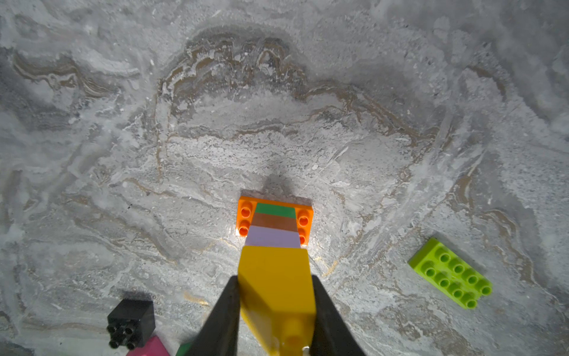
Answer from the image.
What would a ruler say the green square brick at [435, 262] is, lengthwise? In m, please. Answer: 0.066
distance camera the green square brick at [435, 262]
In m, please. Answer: 0.172
